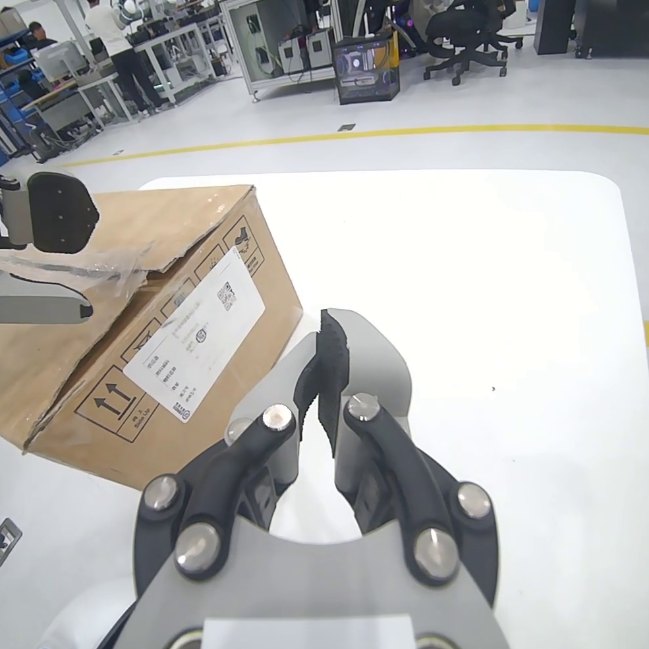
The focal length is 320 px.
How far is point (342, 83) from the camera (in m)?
2.59
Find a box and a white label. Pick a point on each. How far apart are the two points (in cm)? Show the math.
Box: at (45, 367), depth ~ 18.2 cm
White label: at (194, 327), depth ~ 23.5 cm
Offset across the image ~ 7.3 cm
Depth offset = 23.5 - 18.2 = 5.3 cm
Distance = sqrt(offset across the image**2 + depth offset**2) = sqrt(7.3**2 + 5.3**2) = 9.0 cm
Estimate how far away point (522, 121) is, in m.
1.87
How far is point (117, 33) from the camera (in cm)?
351.7
